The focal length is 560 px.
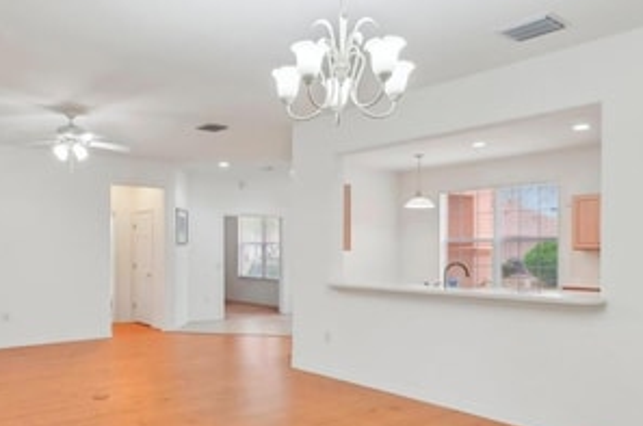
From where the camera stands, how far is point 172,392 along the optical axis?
4916 millimetres

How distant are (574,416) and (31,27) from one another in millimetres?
4460

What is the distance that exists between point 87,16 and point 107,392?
10.8 ft

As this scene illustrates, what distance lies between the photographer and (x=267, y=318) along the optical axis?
10.2 metres

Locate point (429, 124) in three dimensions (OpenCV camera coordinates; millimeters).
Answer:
(851, -741, 5233)

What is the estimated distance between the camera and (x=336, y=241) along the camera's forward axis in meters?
5.91

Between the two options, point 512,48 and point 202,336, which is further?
point 202,336

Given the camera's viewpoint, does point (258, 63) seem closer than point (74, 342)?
Yes

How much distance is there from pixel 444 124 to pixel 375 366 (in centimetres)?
229

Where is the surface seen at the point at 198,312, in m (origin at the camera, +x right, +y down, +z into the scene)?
(-2.23, 1.78, 9.68)

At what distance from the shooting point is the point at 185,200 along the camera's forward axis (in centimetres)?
927

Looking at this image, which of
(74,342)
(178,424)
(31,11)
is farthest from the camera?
(74,342)

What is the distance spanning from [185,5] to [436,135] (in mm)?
2758

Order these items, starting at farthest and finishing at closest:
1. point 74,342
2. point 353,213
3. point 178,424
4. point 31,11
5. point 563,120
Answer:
point 353,213
point 74,342
point 563,120
point 178,424
point 31,11

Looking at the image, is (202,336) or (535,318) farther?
(202,336)

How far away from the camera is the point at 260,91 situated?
16.2 ft

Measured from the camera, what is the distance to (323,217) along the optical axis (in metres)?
5.96

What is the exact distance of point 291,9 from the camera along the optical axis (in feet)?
10.9

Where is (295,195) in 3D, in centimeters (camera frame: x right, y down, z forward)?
(-34, -17, 619)

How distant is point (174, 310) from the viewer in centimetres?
878

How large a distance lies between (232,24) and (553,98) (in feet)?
7.90

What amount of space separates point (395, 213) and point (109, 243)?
15.2 ft

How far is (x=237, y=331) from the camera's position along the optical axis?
8628 mm
